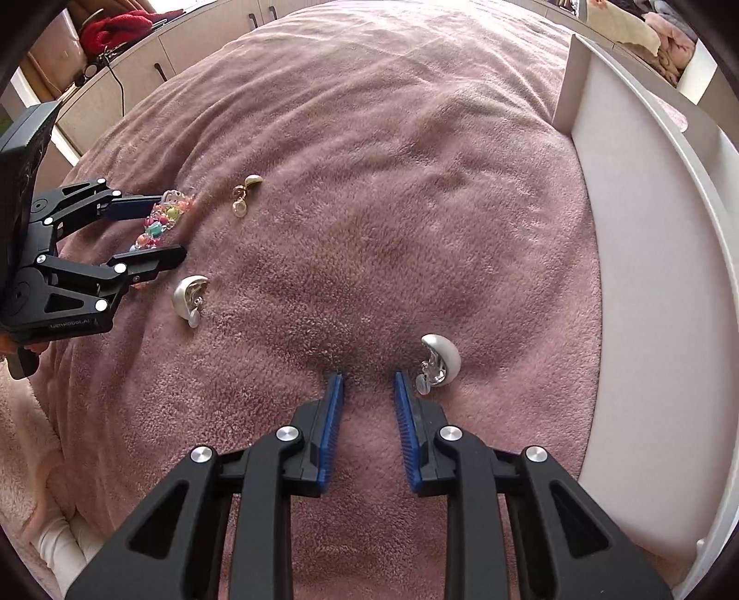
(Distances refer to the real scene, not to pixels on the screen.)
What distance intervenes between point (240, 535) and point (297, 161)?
17.7 centimetres

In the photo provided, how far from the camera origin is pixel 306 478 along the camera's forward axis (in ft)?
0.20

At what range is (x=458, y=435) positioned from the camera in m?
0.07

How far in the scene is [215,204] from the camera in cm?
15.0

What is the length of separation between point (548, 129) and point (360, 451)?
0.26 m

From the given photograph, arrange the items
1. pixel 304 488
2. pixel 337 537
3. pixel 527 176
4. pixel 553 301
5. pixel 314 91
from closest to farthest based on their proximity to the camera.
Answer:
pixel 304 488 → pixel 337 537 → pixel 553 301 → pixel 527 176 → pixel 314 91

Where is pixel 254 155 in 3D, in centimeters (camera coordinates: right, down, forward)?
(-7.6, -10.0, 15.8)

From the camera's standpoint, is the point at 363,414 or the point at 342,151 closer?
the point at 363,414

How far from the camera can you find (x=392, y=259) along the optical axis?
0.431ft

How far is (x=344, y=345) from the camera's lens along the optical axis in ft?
0.40

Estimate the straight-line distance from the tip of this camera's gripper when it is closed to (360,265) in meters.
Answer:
0.06

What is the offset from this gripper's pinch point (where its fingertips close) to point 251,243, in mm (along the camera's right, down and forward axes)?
(-63, -70, 9)

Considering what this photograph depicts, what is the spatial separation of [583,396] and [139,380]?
0.778 ft

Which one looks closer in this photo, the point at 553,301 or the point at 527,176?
the point at 553,301

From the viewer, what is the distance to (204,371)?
0.396 ft

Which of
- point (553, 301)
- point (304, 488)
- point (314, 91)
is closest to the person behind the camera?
point (304, 488)

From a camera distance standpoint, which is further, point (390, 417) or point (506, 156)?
point (506, 156)

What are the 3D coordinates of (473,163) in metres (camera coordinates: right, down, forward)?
(0.062, -0.086, 0.147)

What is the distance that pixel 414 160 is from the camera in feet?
0.48

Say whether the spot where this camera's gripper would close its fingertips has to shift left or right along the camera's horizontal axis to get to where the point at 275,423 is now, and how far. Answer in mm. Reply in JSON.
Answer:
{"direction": "left", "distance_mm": 42}

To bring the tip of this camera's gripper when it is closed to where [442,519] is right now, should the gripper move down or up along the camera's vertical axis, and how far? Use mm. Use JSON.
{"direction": "down", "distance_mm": 55}

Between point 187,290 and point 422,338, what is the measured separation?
0.12 meters

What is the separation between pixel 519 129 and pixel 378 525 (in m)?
0.26

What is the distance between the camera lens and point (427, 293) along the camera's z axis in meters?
0.13

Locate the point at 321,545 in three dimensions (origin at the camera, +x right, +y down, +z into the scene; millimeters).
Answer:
(-22, 108, 94)

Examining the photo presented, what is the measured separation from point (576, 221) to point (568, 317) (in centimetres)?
6.5

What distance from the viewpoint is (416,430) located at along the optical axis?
77mm
